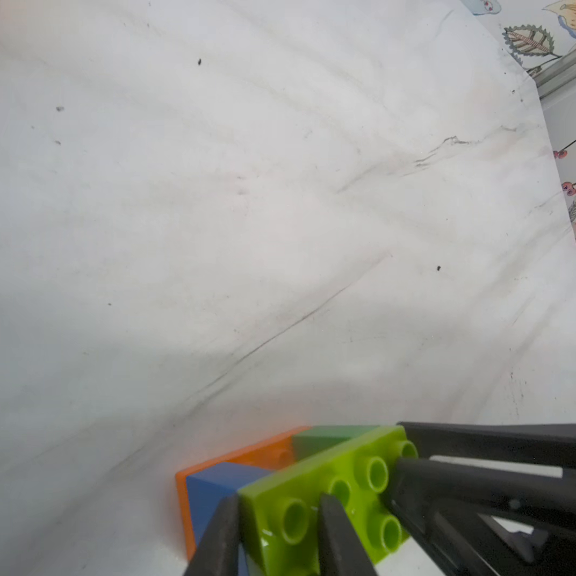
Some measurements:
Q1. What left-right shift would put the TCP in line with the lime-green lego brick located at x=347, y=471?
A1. right by 1.9 centimetres

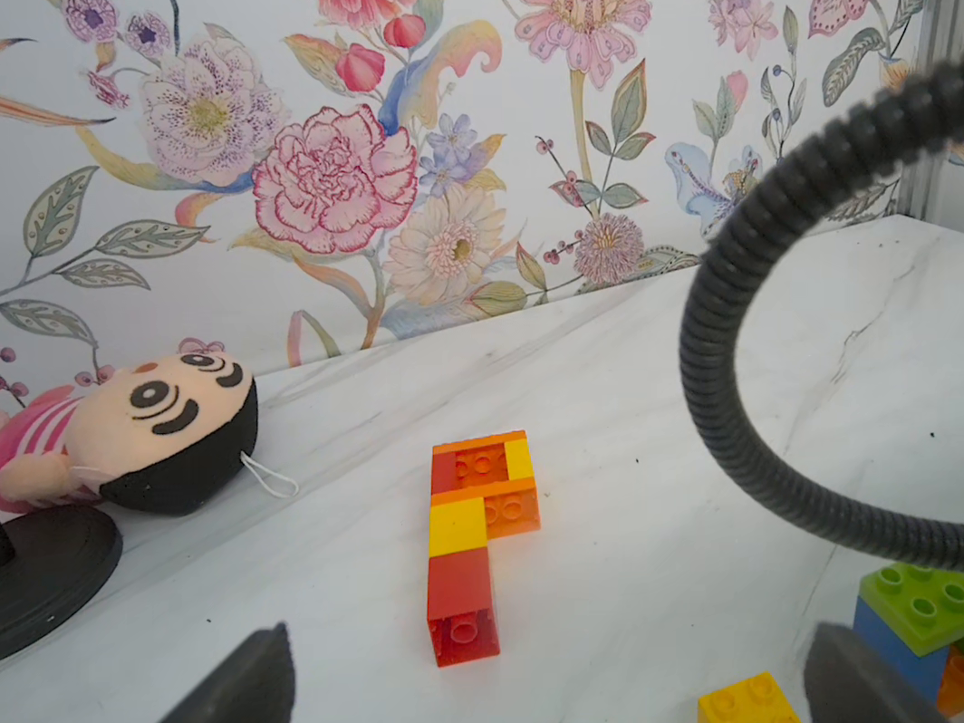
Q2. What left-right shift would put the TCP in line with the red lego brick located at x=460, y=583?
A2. left by 4.6 centimetres

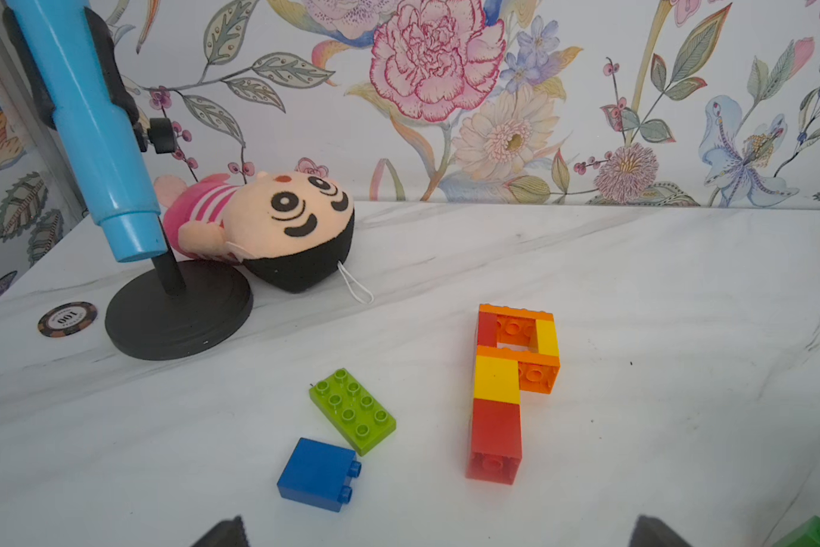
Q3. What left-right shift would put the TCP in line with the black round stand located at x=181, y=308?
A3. left by 21.7 centimetres

